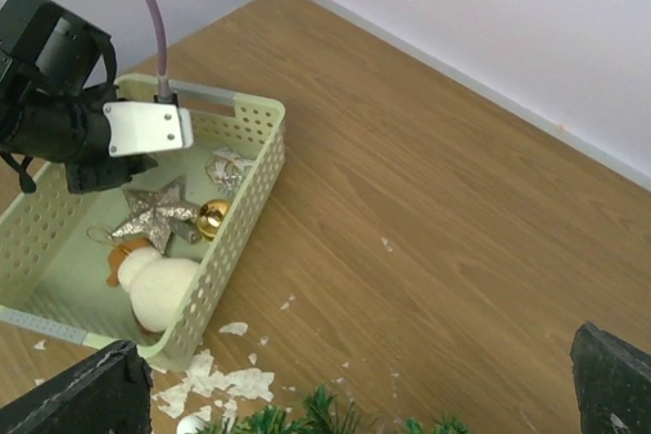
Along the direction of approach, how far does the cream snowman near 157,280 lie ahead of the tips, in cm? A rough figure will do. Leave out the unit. 33
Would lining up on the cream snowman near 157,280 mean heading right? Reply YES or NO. NO.
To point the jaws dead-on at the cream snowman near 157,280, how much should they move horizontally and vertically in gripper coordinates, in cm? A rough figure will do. left by 19, down by 22
